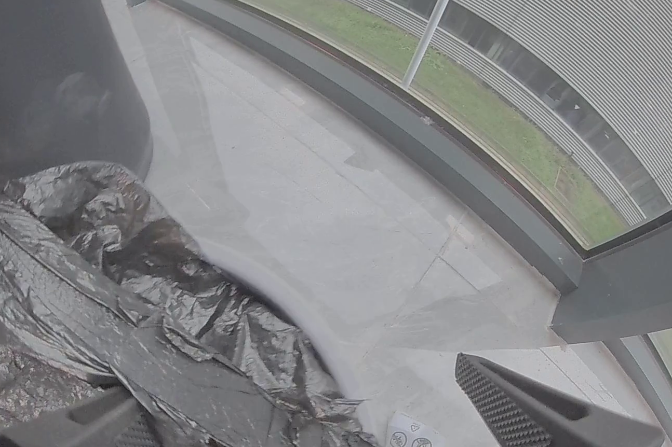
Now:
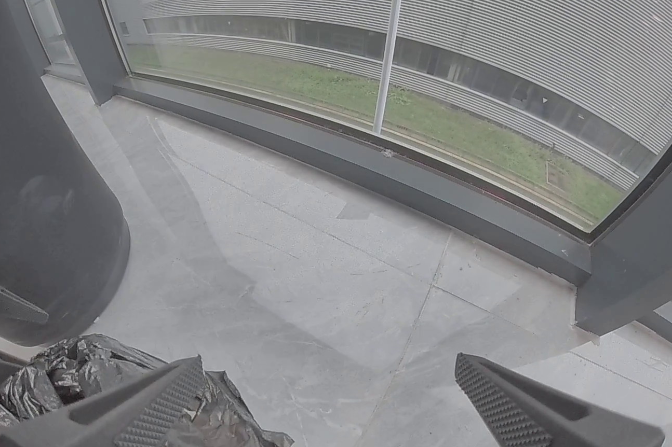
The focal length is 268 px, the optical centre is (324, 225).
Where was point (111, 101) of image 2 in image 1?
[144, 4]
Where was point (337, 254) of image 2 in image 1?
[356, 204]
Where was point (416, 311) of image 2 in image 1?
[418, 274]
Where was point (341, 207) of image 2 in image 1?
[368, 160]
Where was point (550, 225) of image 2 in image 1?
[553, 230]
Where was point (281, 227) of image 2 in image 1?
[307, 166]
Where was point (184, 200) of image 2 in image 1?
[211, 120]
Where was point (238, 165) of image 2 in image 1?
[271, 95]
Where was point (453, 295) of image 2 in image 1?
[453, 268]
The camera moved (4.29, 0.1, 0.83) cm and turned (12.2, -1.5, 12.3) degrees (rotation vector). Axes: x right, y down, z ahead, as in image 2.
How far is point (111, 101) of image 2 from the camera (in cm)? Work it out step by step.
In image 1: (144, 4)
Lens distortion: too large to triangulate
Estimated depth ≈ 71.4 cm
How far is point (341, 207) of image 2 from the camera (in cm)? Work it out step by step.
In image 1: (368, 160)
Lens distortion: small
Without the rotation = (368, 160) rotated by (-12.2, 1.5, -12.3) degrees = (365, 209)
Shift in x = 365 - 341 = 24 px
Pixels from centre = 365 - 324 = 41 px
Depth = (focal length × move right - pixels from centre × move ahead) / shift = (268 × 4.29 - 41 × 0.83) / 24 = (1149.72 - 34.03) / 24 = 1115.69 / 24 = 46.5 cm
